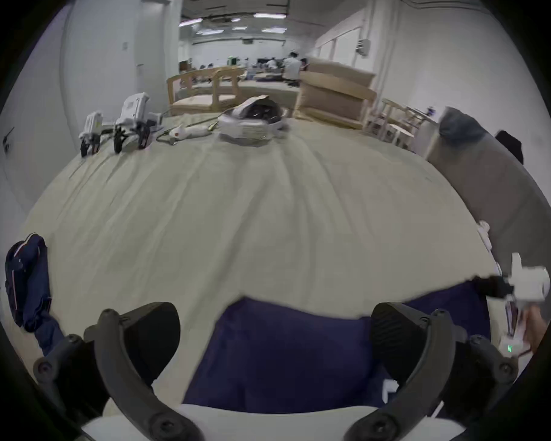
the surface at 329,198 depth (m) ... 0.316
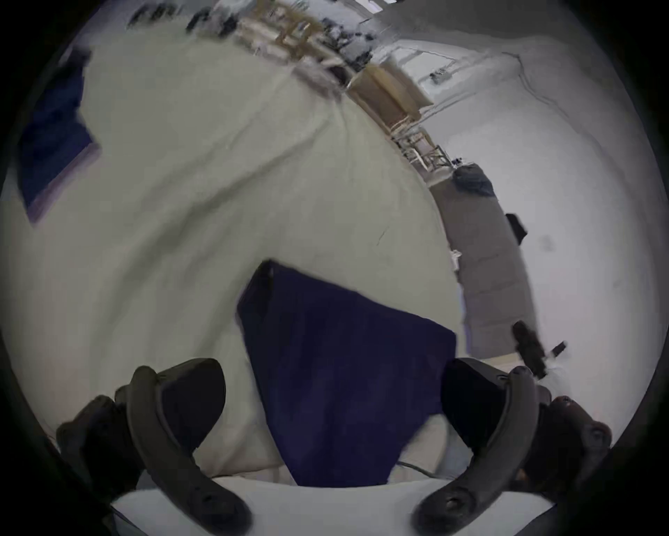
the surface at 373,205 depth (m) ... 0.365
